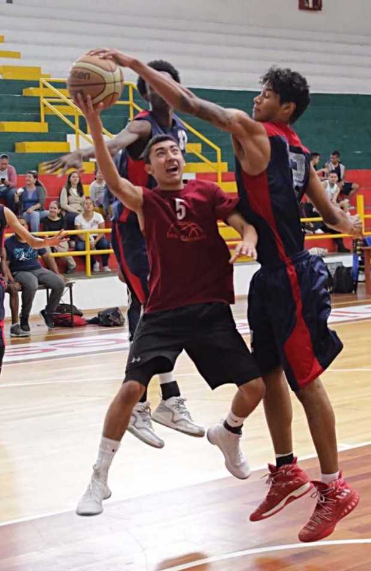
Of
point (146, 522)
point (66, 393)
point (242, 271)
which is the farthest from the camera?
point (242, 271)

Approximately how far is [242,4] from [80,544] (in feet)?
59.4

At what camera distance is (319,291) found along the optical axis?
13.2ft

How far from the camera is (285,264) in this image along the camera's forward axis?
4.00 metres

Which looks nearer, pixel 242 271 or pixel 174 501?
pixel 174 501

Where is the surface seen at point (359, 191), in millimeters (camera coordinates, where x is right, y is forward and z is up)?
(3555, 19688, 1927)

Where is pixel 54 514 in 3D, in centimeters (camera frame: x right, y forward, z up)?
(-62, 456, -108)

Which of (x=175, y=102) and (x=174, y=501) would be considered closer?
(x=175, y=102)

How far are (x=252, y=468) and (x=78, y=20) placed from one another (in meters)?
14.6

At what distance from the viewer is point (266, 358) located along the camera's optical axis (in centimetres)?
420

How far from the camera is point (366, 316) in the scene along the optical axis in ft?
39.8

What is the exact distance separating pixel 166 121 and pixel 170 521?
2006 mm

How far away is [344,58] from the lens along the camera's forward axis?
2200cm

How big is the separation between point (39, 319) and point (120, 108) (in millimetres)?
6201

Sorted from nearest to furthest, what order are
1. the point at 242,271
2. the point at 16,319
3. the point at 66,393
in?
the point at 66,393 → the point at 16,319 → the point at 242,271

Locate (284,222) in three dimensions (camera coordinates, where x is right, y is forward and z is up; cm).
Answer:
(41, 399, 26)

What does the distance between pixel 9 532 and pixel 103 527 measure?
42cm

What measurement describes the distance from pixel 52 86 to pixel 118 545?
43.8 ft

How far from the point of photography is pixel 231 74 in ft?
65.5

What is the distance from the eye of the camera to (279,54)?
2064cm

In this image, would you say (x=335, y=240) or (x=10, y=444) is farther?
(x=335, y=240)

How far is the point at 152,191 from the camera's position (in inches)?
164

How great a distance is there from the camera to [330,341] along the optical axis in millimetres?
4043
